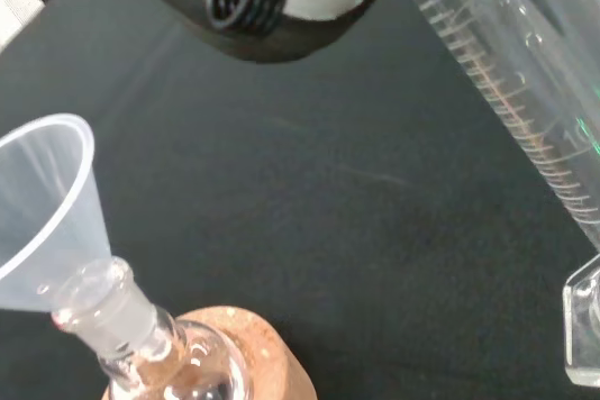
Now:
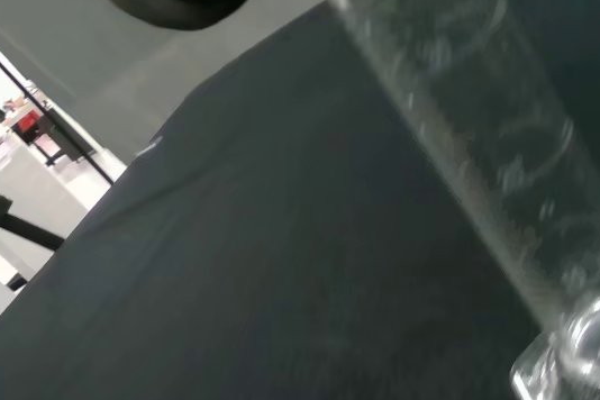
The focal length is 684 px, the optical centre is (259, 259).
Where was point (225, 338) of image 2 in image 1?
[277, 153]
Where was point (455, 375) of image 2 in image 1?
[510, 232]
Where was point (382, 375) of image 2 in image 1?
[442, 219]
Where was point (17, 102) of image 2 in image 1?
out of view
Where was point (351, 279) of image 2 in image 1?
[411, 123]
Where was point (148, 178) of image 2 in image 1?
out of view
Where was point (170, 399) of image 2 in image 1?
[221, 198]
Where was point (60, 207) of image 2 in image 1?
out of view
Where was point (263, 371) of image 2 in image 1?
[321, 192]
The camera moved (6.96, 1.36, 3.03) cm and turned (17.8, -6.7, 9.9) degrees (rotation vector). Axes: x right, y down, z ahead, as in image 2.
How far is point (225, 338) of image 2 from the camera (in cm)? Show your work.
Same point in image 1: (277, 153)
Lens distortion: small
Corrected for the turn = (277, 153) rotated by (-17.8, 6.7, -9.9) degrees = (358, 358)
Shift in x = 358 - 225 = 133 px
Pixels from centre = 358 - 259 = 99 px
Depth = (focal length × move right - pixels from centre × move ahead) / shift = (684 × 6.96 - 99 × 3.03) / 133 = (4760.64 - 299.97) / 133 = 4460.67 / 133 = 33.5 cm
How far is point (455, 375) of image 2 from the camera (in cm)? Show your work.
Same point in image 1: (510, 232)
Lens distortion: small
Corrected for the turn = (510, 232) rotated by (-17.8, 6.7, -9.9) degrees = (624, 398)
Shift in x = 624 - 455 = 169 px
Pixels from centre = 624 - 259 = 365 px
Depth = (focal length × move right - pixels from centre × move ahead) / shift = (684 × 6.96 - 365 × 3.03) / 169 = (4760.64 - 1105.95) / 169 = 3654.69 / 169 = 21.6 cm
